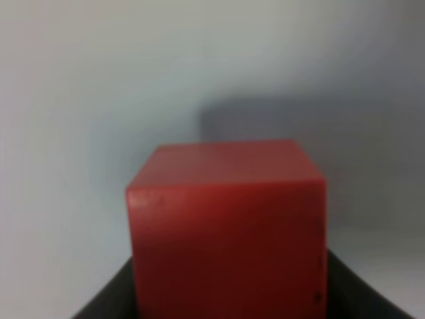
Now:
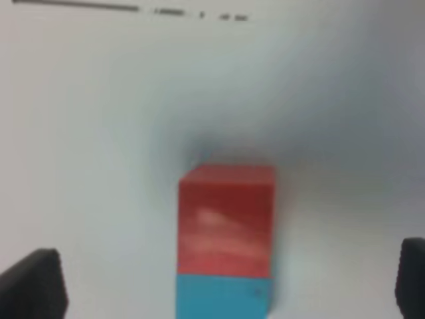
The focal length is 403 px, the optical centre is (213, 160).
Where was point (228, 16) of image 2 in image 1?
out of view
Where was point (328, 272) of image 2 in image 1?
out of view
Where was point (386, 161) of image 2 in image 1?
out of view
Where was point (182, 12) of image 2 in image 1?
out of view
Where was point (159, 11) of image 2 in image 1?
out of view
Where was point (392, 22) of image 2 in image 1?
out of view
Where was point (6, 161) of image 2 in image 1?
out of view
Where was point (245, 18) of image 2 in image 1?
out of view
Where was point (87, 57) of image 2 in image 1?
out of view
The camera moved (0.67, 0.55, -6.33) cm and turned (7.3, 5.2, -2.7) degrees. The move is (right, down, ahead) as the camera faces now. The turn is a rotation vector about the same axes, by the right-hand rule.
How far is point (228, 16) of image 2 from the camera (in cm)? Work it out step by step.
In image 1: out of view, so can't triangulate
Depth by eye ≈ 18.7 cm
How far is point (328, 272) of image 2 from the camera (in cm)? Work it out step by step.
In image 1: out of view, so can't triangulate
Depth by eye ≈ 20.2 cm
